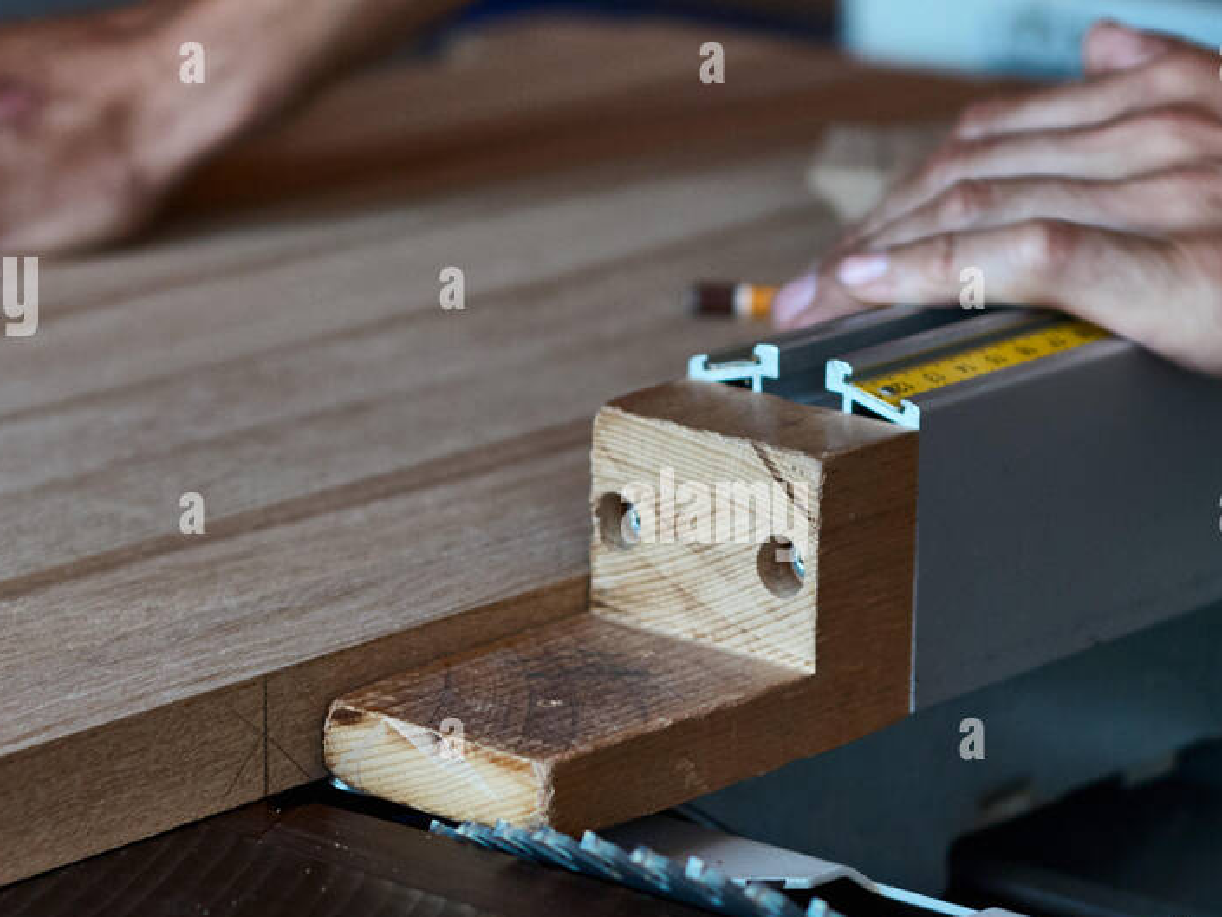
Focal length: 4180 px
the surface at (221, 103) range from camera:
96.5cm
distance camera to the wooden block on fence near (671, 626):
74.0cm
the wooden block on fence near (671, 626) distance from the surface at (158, 37):
28.7cm
